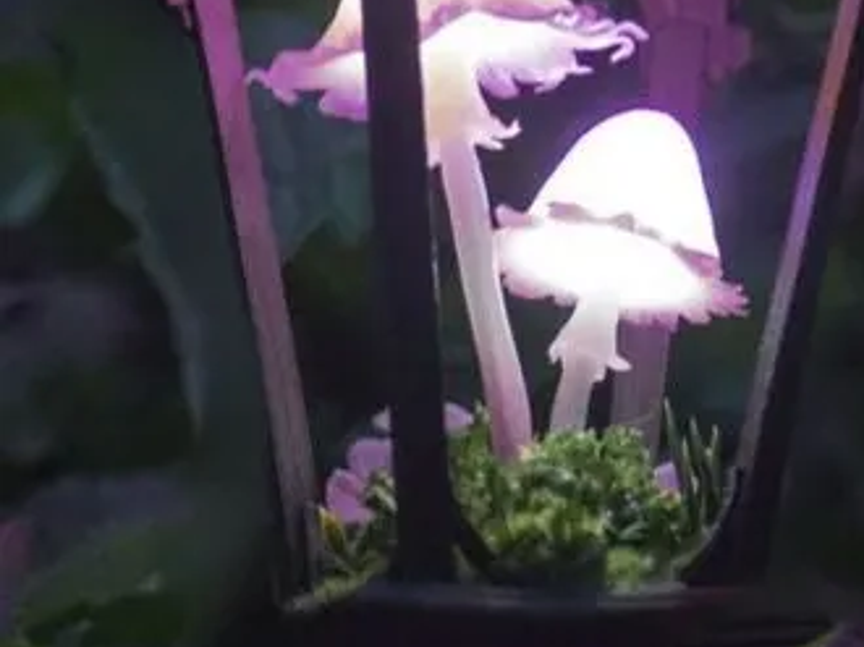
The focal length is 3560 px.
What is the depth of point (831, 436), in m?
0.845
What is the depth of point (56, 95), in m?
0.799
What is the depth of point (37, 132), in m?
0.797
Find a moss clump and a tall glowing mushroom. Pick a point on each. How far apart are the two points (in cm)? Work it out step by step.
Moss clump: at (553, 509), depth ≈ 62.1 cm
Tall glowing mushroom: at (464, 64), depth ≈ 65.3 cm
Difference across the image ≈ 7.8 cm
Depth difference = 65.3 − 62.1 = 3.2 cm
Total distance = √(difference across the image² + depth difference²) = √(7.8² + 3.2²) = 8.4 cm
